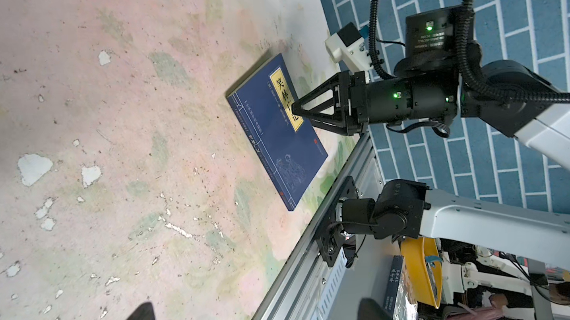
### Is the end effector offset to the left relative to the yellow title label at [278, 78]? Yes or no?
yes

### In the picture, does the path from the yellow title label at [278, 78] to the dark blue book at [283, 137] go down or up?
down

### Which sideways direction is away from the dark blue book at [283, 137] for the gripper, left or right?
left

